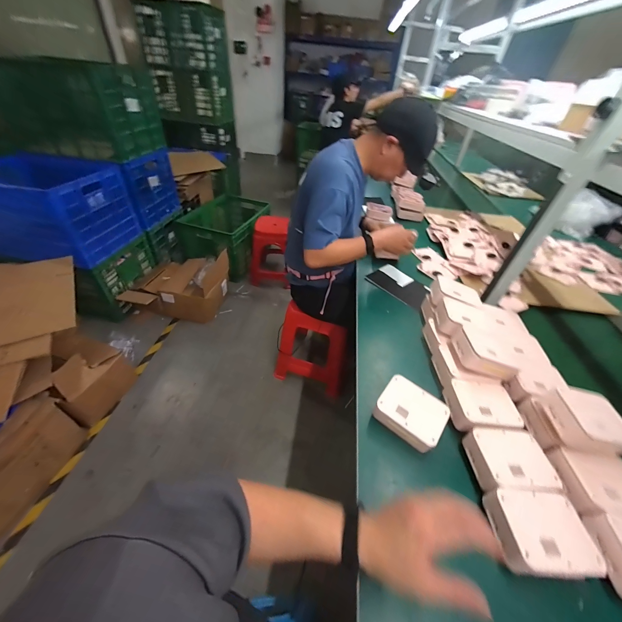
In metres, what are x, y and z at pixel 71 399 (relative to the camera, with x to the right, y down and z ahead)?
(-0.958, 0.354, 1.070)

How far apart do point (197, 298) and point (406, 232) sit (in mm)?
1334

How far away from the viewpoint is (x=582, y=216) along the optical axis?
1.379 metres

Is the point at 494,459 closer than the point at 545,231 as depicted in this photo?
Yes

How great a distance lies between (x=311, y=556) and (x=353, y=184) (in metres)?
0.850

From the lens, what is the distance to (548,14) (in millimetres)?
1517

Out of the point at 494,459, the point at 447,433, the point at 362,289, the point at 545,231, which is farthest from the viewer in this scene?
the point at 362,289

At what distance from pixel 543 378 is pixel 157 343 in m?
1.727

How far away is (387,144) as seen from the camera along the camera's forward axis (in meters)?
0.800

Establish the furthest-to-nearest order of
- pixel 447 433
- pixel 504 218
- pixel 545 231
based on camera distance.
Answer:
pixel 504 218
pixel 545 231
pixel 447 433

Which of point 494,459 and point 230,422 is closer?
point 494,459

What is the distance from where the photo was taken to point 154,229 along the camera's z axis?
1.754m

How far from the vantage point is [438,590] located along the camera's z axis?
287mm

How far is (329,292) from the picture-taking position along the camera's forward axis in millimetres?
1047

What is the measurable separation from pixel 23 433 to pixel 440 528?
1.252 m

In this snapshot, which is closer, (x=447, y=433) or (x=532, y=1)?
(x=447, y=433)

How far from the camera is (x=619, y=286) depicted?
1024 millimetres

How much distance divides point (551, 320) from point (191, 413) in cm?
149.5

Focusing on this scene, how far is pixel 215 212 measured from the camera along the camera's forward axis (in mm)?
2173

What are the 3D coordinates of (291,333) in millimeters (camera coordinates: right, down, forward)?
(-92, 105, 1249)

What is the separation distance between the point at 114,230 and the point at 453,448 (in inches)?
71.43

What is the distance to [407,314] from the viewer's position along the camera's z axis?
0.862m

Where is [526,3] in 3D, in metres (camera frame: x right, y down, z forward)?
(1.283, -1.828, 1.593)
